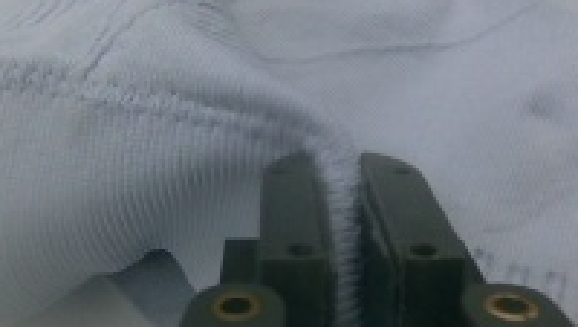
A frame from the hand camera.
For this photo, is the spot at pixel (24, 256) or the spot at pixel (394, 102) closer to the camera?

spot at pixel (24, 256)

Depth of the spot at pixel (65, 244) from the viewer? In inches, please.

5.1

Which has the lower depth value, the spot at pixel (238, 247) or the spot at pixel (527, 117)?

spot at pixel (238, 247)

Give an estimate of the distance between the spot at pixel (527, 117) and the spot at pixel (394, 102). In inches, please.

1.5

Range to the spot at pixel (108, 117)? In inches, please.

5.2

